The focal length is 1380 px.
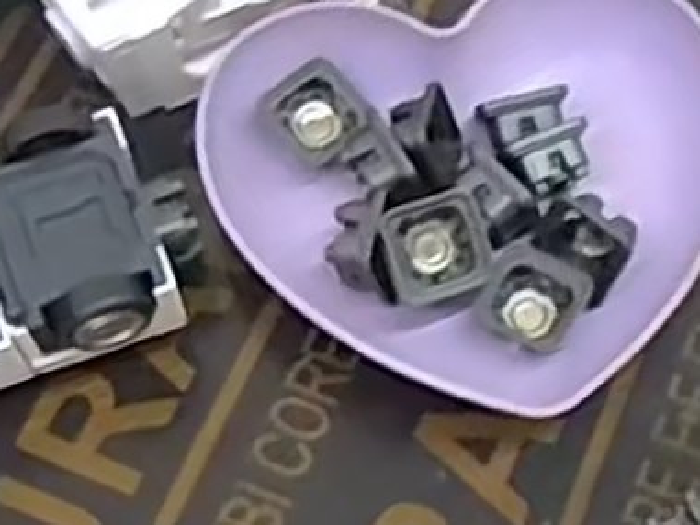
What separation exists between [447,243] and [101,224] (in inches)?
3.60

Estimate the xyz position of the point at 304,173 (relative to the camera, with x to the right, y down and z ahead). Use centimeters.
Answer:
(-1.3, -2.5, 39.0)

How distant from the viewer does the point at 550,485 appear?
0.364m

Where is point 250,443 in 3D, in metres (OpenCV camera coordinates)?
(-0.027, 0.049, 0.370)

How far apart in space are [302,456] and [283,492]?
0.037 feet

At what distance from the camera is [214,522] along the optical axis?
0.362 metres

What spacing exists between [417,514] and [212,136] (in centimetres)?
11.7

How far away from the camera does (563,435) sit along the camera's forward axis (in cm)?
37.1

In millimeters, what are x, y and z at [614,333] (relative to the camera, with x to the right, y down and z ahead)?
(71, 19, 365)

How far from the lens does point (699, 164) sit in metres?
0.383

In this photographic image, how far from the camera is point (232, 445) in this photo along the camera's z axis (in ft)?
1.217

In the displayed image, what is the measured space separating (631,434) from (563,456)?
0.020 metres

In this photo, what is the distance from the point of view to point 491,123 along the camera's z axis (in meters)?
0.390

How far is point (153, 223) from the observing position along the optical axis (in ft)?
1.164

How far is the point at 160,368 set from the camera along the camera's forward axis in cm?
38.1

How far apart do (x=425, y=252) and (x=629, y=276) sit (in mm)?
57

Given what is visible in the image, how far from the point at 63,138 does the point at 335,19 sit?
85 millimetres

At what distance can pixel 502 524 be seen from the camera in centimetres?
35.9
